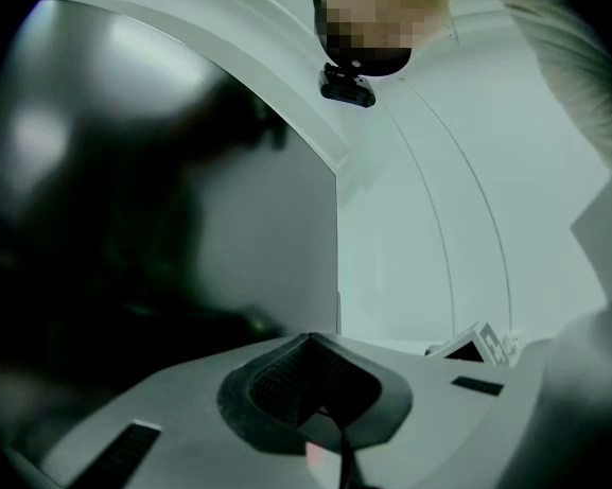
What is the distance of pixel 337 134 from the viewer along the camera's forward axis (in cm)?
97.1

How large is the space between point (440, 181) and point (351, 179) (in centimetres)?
56.7

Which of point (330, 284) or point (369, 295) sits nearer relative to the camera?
point (330, 284)

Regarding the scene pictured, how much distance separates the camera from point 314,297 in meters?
0.175

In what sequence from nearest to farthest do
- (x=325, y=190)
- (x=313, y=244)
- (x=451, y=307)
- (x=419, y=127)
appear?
(x=313, y=244) < (x=325, y=190) < (x=451, y=307) < (x=419, y=127)

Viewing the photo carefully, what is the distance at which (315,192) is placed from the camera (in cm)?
20.1

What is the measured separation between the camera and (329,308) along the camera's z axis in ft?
0.650

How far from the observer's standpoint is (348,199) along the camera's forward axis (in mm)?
1054

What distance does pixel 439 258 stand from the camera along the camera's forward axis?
0.680m

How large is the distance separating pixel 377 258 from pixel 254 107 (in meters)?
0.921

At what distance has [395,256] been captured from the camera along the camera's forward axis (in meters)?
0.833

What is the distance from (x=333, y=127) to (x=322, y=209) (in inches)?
40.27

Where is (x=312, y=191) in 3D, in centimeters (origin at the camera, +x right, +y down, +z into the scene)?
(0.8, -6.6, 19.5)

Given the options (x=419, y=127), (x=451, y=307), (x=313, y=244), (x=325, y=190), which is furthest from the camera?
(x=419, y=127)

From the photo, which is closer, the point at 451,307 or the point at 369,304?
the point at 451,307

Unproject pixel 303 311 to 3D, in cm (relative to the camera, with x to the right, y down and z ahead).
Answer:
(-0.2, 7.0, 15.9)

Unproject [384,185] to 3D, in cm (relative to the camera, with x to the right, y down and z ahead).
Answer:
(50.2, -38.6, 94.4)

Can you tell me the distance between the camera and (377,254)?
0.897 metres

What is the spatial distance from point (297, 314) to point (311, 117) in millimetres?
1087

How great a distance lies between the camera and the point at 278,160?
0.150 meters

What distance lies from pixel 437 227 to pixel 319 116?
930 mm

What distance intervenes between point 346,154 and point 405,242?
2.602 ft

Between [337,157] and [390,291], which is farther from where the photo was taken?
[337,157]
